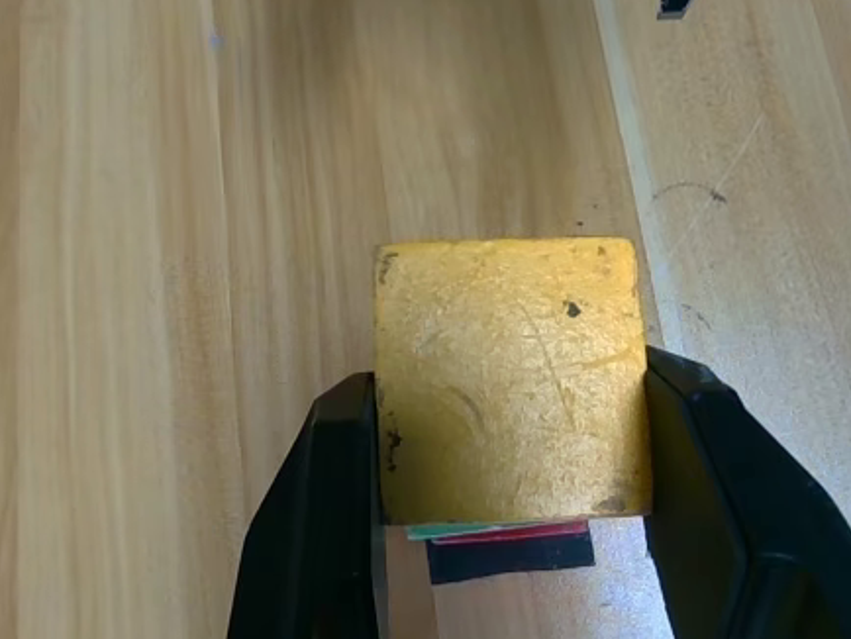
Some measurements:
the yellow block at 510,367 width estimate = 38mm
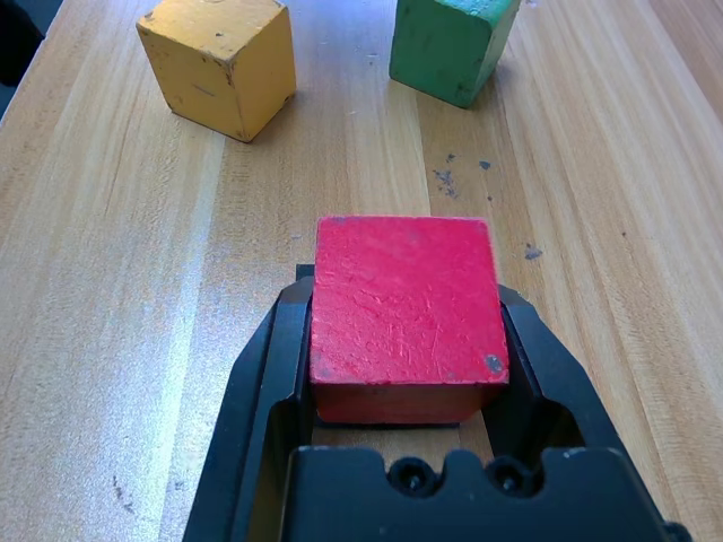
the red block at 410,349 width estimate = 41mm
